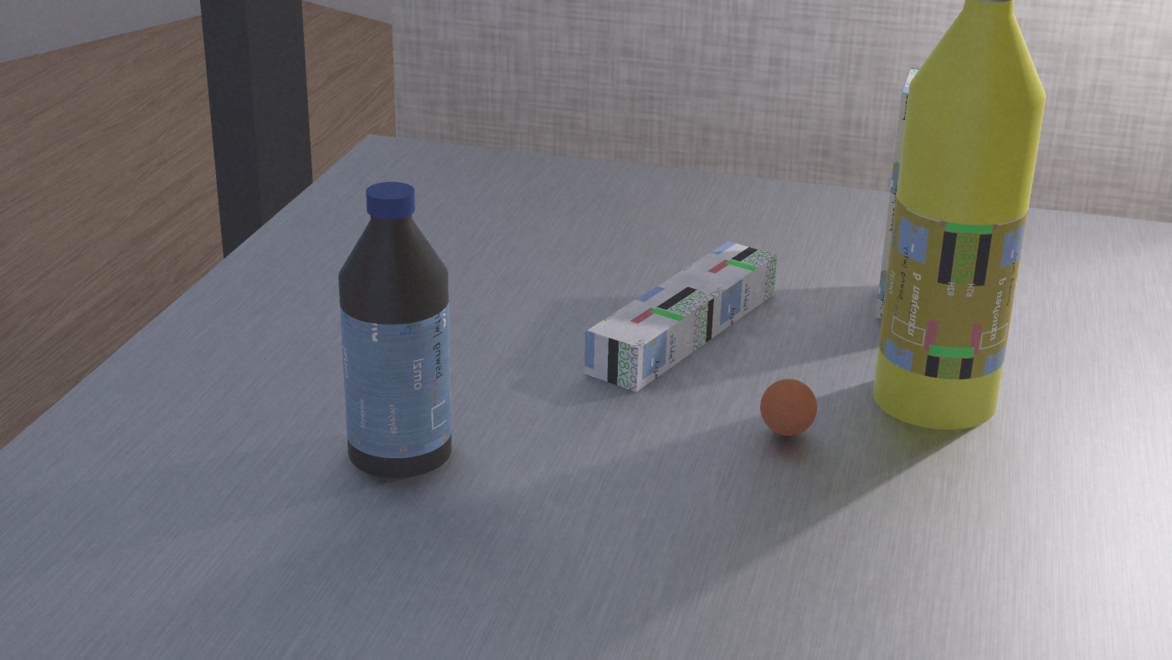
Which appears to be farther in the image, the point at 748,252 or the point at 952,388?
the point at 748,252

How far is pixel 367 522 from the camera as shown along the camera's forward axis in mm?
969

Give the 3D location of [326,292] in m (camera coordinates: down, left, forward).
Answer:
(-0.030, 0.211, 1.265)

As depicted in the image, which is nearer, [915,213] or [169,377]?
[915,213]

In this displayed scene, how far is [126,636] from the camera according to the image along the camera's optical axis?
86.3 cm

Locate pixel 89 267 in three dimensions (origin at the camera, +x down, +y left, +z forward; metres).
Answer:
(-0.130, 1.030, 3.224)

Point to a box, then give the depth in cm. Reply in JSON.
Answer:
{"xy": [679, 316], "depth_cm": 115.6}

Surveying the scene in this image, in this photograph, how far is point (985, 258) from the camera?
1029 mm

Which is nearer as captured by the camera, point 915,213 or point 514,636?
point 514,636

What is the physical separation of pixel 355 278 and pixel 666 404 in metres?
0.263

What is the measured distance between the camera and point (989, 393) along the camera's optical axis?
1.086 metres

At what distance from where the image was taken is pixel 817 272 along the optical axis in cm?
132.1

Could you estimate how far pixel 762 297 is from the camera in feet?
4.137

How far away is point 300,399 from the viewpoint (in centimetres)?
110.7

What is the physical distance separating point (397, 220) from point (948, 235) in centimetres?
36.2

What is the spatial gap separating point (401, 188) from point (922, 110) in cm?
34.0

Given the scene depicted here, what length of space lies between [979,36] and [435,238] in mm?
552

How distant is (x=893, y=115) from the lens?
1.567 meters
